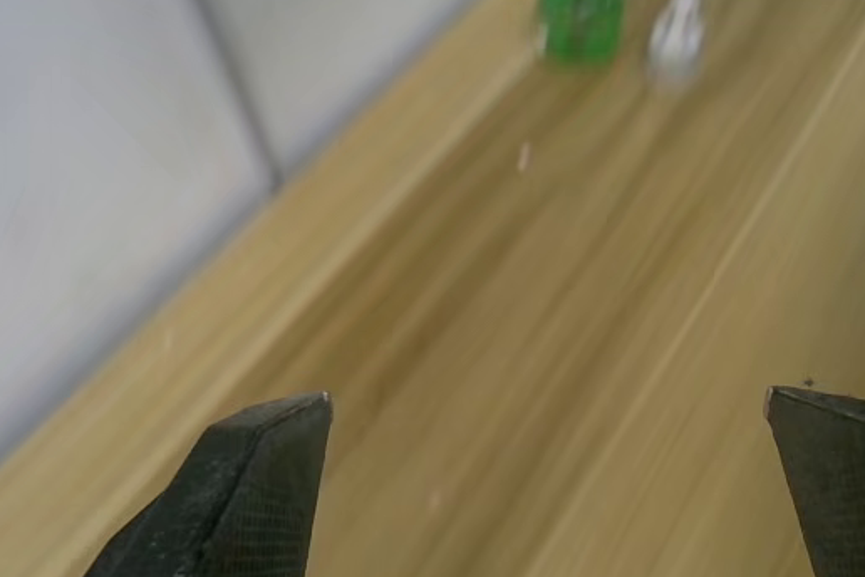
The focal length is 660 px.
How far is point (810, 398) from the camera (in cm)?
9.6
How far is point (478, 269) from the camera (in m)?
0.291
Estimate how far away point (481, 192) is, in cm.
31.0
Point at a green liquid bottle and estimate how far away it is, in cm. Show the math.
Location: (584, 0)
Edges: (542, 15), (622, 15)
Apparent size = 622 - 542 = 80 px
Physical size ≈ 4.0 cm
Distance from the camera = focal length · physical size / apparent size = 660 · 4.0 / 80 = 33.0 cm
